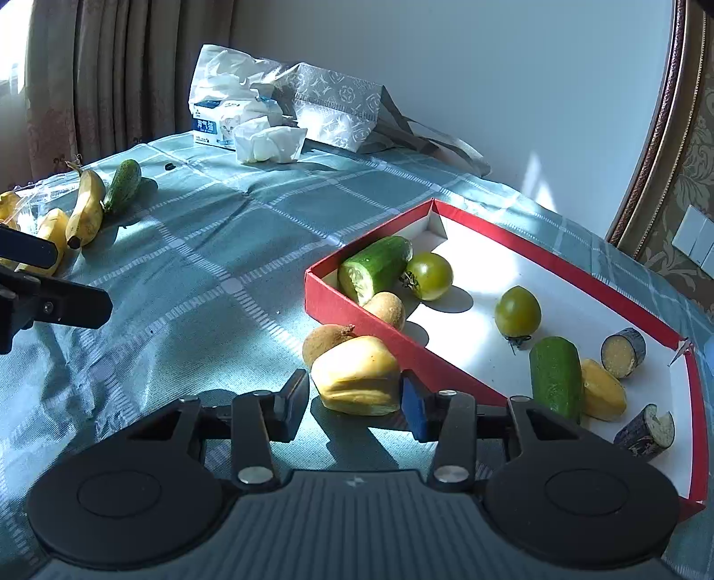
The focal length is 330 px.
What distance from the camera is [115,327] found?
6.94 inches

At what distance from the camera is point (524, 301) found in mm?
207

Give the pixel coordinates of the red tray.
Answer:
(366,315)

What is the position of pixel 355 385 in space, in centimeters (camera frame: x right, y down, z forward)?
(0.1, 3.8, 14.1)

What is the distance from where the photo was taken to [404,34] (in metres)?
0.595

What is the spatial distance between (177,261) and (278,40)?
3.083 feet

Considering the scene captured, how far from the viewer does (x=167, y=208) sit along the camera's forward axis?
0.304m

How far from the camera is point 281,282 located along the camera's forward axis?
237 mm

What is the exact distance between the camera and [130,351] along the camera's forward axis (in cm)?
16.5

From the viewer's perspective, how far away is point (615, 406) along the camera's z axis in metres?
0.161

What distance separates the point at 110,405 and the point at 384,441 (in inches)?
5.86

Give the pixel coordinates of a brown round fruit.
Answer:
(324, 341)

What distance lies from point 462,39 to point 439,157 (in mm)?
291

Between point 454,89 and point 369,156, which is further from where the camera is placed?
point 454,89

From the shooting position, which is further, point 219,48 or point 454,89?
point 454,89

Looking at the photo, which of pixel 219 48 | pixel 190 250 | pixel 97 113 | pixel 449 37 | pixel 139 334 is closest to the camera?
pixel 139 334

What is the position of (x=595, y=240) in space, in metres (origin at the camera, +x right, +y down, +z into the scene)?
(0.393, -0.091, 0.433)

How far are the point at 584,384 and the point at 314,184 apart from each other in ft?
1.126

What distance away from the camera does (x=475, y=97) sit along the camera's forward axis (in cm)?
59.3
